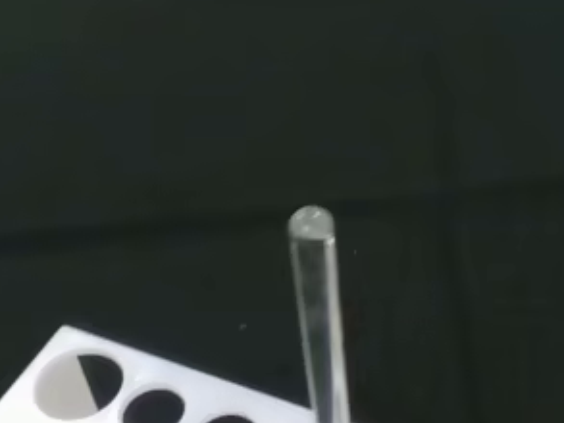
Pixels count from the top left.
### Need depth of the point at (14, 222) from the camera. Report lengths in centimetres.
60.9

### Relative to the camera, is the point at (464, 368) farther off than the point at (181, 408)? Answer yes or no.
yes

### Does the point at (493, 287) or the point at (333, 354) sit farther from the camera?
point at (493, 287)

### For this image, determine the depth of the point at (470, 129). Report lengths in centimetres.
61.9

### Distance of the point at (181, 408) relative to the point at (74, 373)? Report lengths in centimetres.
4.4

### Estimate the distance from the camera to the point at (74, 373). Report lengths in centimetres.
41.8

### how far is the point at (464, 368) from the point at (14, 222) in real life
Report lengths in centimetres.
25.1

